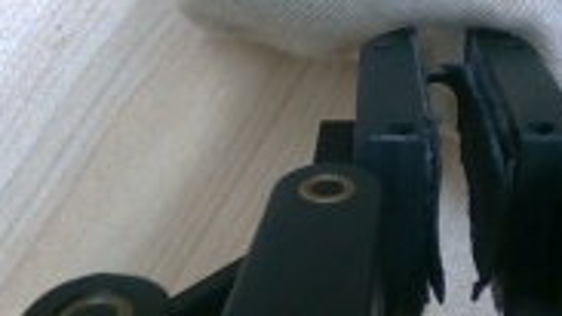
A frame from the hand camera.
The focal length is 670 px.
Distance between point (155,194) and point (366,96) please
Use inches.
The distance is about 2.8in.
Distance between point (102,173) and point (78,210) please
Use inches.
The distance is about 0.3in.
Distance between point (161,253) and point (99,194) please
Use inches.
The distance is about 0.6in.
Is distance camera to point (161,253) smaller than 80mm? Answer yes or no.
no
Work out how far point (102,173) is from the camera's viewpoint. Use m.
It's roughly 0.132m from the lens.
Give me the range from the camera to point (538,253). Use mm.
About 65mm.
